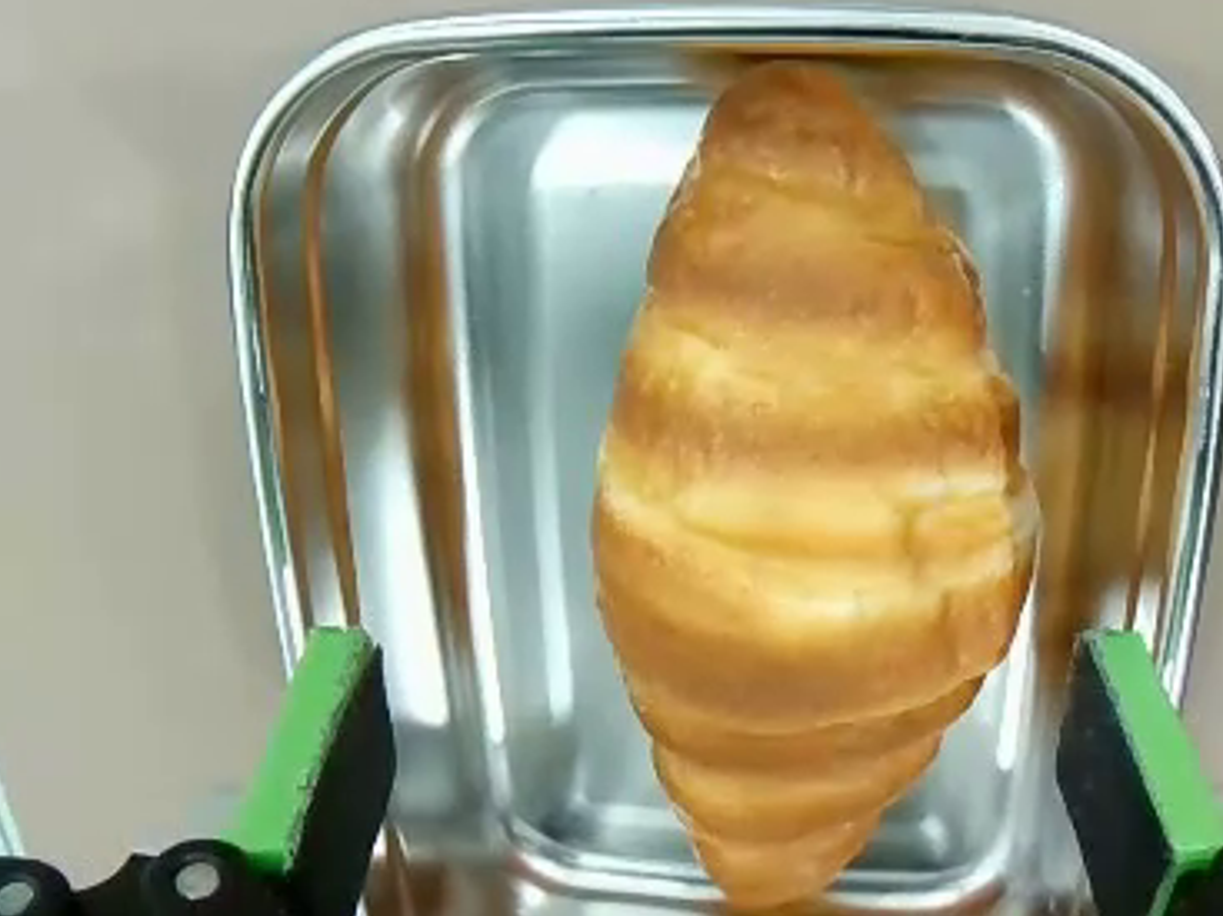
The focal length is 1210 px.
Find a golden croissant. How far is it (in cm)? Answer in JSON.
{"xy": [818, 514], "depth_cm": 15.8}
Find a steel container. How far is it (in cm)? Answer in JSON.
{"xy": [471, 301], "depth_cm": 20.4}
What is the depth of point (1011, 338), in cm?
19.4
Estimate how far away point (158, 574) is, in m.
0.23
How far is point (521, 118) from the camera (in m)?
0.19
